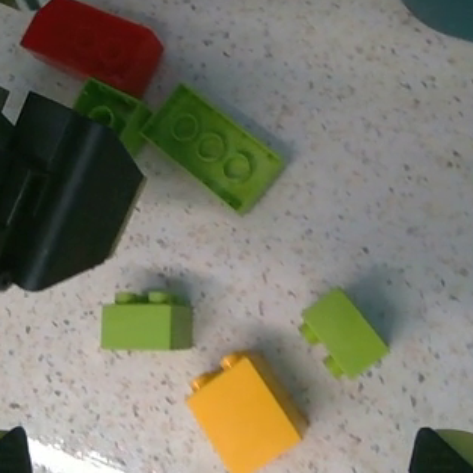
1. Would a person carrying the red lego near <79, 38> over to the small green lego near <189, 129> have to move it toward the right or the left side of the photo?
Right.
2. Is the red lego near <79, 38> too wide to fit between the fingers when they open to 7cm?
No.
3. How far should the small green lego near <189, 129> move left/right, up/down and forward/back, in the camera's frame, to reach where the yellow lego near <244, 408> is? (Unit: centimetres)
Right: 2.3cm; down: 11.8cm; back: 4.6cm.
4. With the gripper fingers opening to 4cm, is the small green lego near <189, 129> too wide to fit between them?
No.
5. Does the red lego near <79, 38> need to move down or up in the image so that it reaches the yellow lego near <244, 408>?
Down.
